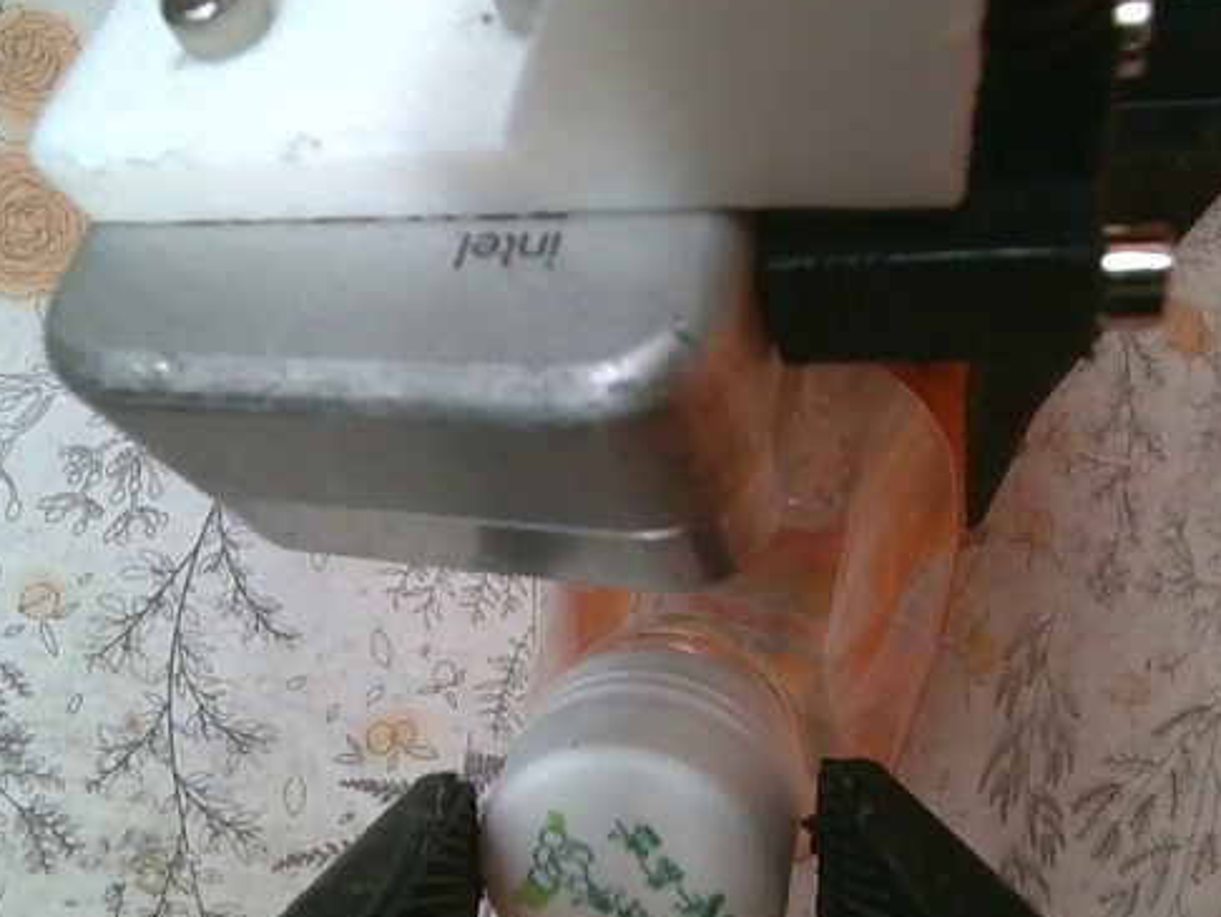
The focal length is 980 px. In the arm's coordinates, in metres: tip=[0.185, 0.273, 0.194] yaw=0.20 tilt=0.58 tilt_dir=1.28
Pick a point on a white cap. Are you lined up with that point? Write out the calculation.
White cap: at (646, 805)
Spot straight below the gripper: (652, 809)
Offset right in the picture ≈ -0.005 m
Offset up in the picture ≈ 0.003 m
Picture right, in the arm's axes = (cos(yaw), sin(yaw)) = (cos(0.20), sin(0.20)) = (0.980, 0.199)
Picture up, in the arm's axes = (-sin(yaw), cos(yaw)) = (-0.199, 0.980)
Move = offset right × picture right + offset up × picture up = -0.005 × (0.980, 0.199) + 0.003 × (-0.199, 0.980) = (-0.005, 0.002) m
Target = tip + move = (0.185, 0.273) + (-0.005, 0.002) = (0.180, 0.275) m
Length of the move = √((-0.005)² + 0.002²) = 0.005 m
Lined up (within 0.02 m)? 0.005 < 0.02, so yes
